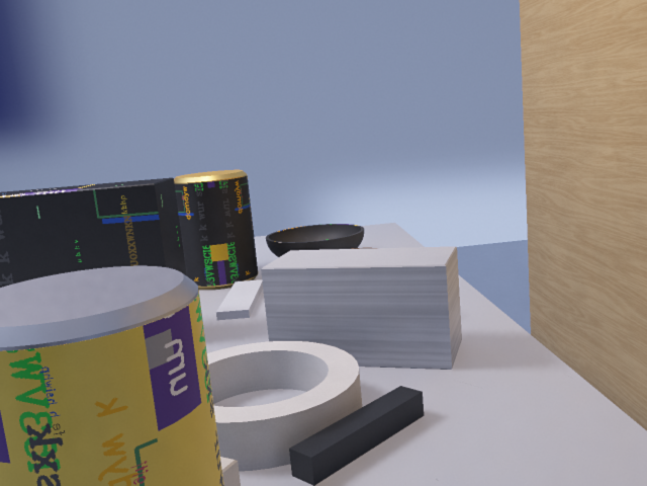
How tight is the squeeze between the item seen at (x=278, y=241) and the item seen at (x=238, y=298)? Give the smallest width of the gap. 5.3 cm
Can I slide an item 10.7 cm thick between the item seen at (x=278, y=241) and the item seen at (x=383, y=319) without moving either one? yep
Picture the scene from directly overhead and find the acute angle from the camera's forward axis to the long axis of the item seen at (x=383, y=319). 71 deg
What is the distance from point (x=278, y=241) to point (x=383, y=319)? 30.0 cm
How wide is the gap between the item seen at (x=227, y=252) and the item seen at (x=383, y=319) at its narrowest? 17.8 cm
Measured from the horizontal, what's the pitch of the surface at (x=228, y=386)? 90 deg
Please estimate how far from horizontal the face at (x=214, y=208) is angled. 90 deg
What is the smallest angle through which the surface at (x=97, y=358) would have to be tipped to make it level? 90 deg
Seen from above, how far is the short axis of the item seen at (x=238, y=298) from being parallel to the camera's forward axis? 88 deg
